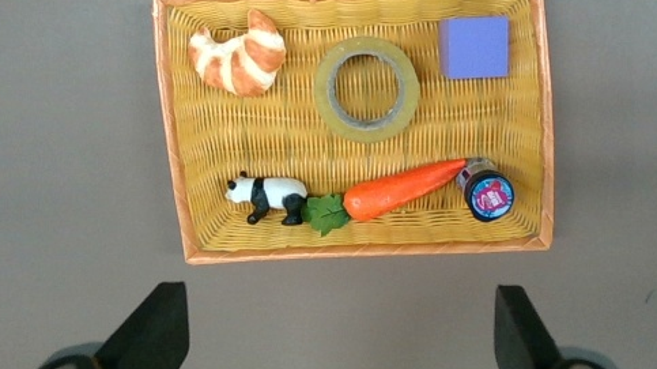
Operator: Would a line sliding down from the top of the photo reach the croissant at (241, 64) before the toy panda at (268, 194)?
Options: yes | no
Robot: yes
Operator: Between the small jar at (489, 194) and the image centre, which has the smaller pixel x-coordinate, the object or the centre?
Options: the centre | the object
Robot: the centre
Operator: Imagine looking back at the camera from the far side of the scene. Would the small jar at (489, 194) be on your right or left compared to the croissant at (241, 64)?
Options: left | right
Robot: left
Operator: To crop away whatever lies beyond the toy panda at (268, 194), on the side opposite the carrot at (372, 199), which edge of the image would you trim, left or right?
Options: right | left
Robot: left
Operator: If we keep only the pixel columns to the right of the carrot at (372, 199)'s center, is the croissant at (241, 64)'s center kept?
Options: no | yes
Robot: no
